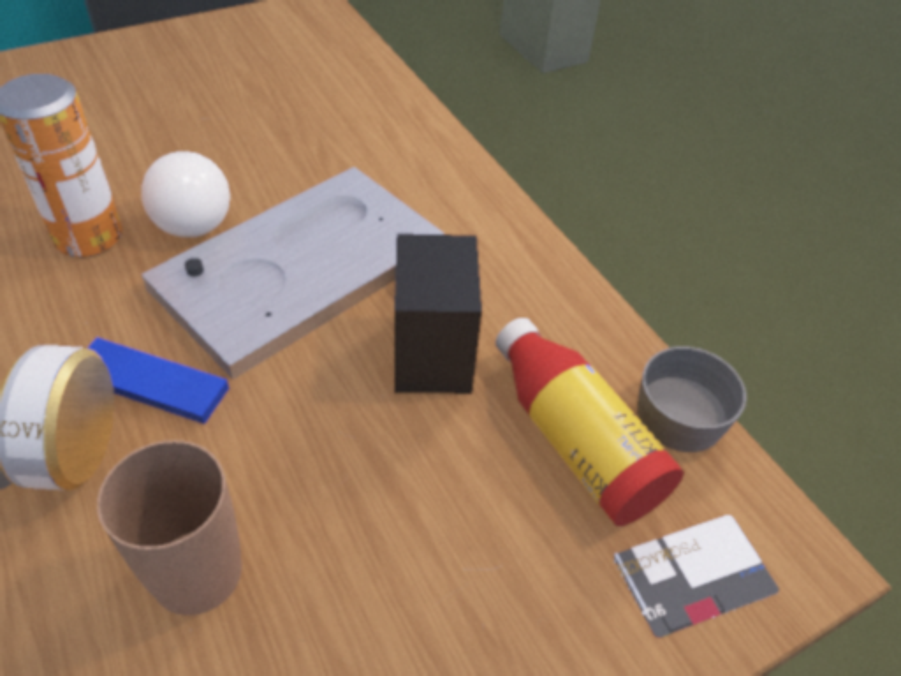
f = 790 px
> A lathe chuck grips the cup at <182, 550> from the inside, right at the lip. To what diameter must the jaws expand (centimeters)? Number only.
6
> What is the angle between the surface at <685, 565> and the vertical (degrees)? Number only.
90
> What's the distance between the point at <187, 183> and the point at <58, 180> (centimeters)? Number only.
9
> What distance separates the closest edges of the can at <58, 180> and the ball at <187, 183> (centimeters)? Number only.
2
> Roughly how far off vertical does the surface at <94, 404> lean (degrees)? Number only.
0
